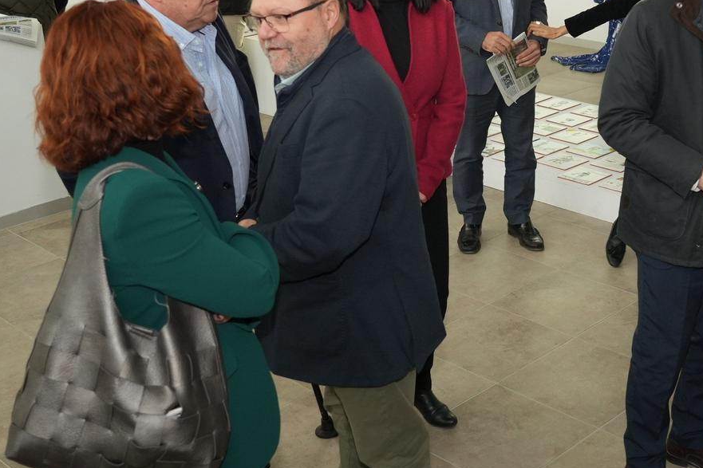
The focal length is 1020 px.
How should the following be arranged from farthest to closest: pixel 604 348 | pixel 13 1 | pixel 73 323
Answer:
pixel 13 1 → pixel 604 348 → pixel 73 323

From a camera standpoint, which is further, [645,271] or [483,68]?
[483,68]

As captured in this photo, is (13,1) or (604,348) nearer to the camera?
(604,348)

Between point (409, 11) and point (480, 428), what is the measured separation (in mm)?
1457

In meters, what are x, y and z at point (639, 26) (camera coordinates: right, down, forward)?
(0.77, -0.56, 2.62)

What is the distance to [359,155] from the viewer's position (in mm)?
2161

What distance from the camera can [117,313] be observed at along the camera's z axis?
1788 millimetres

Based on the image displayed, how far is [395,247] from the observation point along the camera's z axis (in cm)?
235

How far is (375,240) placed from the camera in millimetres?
2325

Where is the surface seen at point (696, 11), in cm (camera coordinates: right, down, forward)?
(90, -58, 253)

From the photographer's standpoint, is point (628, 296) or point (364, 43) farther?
point (628, 296)

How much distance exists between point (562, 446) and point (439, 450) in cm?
42

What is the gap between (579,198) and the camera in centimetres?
535

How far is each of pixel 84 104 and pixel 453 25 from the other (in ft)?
5.87

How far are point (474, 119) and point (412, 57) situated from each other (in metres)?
1.51

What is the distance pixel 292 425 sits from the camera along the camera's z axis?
12.3ft

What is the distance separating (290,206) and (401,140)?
28 centimetres

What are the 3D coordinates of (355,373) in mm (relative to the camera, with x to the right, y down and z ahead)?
(15, 315, 2365)

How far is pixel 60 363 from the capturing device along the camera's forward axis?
181 centimetres

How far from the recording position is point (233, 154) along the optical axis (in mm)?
3014

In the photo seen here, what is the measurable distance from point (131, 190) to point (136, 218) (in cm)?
5

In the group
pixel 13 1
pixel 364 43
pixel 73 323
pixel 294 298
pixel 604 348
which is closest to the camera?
pixel 73 323

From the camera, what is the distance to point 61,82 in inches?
73.9
